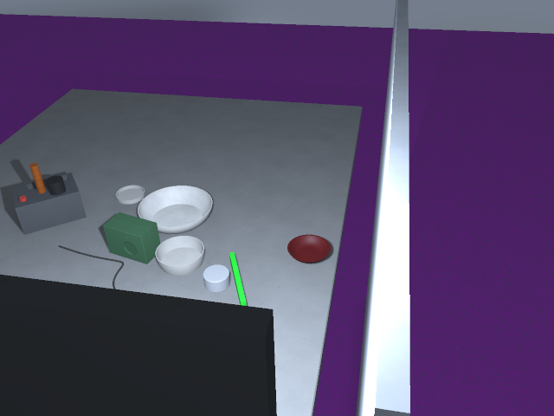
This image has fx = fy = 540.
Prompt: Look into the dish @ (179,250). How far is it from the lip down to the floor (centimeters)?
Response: 2.5 centimetres

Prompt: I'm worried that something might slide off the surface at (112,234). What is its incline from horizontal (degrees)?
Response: 90°

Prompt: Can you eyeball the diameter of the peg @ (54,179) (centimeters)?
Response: 3.4 centimetres

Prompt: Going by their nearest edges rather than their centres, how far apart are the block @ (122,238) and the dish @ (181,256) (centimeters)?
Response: 1.0 centimetres

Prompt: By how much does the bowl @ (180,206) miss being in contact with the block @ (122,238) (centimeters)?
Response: 1.7 centimetres

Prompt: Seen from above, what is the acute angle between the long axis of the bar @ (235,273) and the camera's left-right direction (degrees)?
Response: 78°

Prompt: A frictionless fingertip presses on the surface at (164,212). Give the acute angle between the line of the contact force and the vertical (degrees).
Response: 1°

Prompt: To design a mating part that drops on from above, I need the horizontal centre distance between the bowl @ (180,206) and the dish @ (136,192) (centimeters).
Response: 16.0 centimetres

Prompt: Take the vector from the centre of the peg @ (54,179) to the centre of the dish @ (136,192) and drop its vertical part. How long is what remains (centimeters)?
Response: 14.9 centimetres

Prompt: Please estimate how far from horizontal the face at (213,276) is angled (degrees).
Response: 1°

